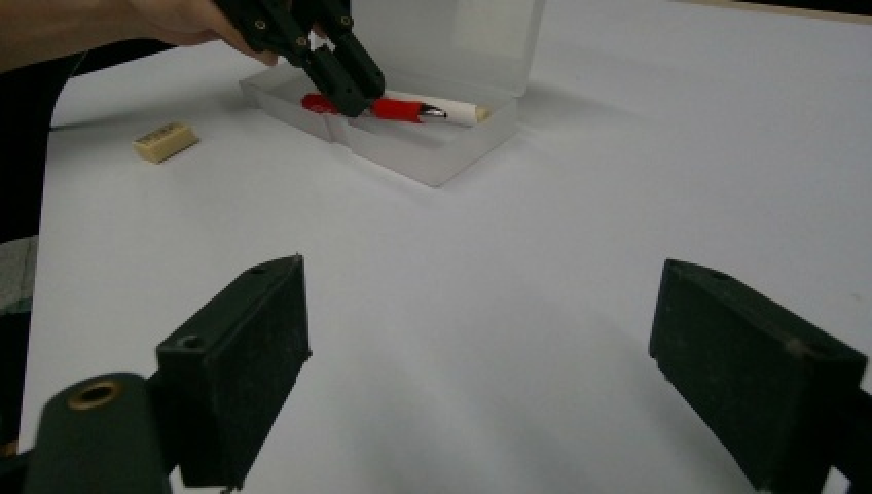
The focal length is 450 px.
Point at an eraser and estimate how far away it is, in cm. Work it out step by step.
Location: (163, 143)
Opposite edges: (141, 154), (190, 129)
Size in pixels = √((190 − 141)² + (154 − 129)²) = 55 px
Real size ≈ 3.5 cm
Depth = focal length × real size / size in pixels = 450 × 3.5 / 55 = 28.6 cm
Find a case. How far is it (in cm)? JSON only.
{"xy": [432, 163], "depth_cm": 21.9}
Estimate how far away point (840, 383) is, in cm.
6.1
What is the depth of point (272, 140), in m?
0.29
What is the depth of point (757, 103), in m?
0.25
